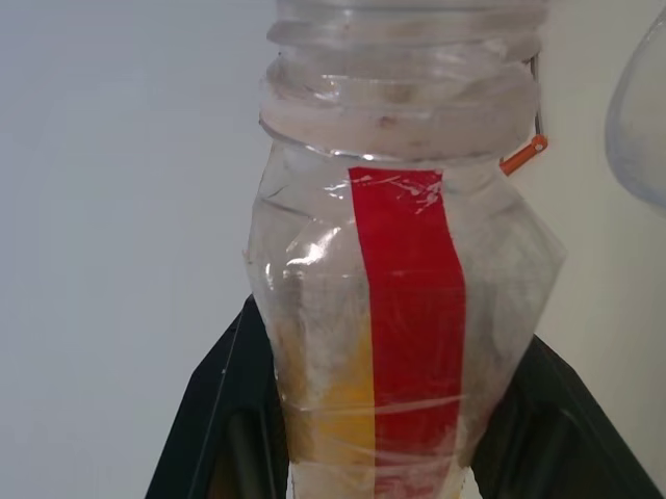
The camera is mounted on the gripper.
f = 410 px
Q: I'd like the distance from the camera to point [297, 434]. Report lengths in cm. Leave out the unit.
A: 6.8
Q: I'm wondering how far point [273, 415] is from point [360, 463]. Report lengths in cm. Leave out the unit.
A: 1.8
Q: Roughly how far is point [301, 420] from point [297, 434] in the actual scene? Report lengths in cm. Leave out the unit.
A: 0.3
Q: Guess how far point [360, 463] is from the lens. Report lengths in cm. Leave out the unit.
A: 6.8
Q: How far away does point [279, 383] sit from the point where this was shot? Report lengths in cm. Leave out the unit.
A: 6.6
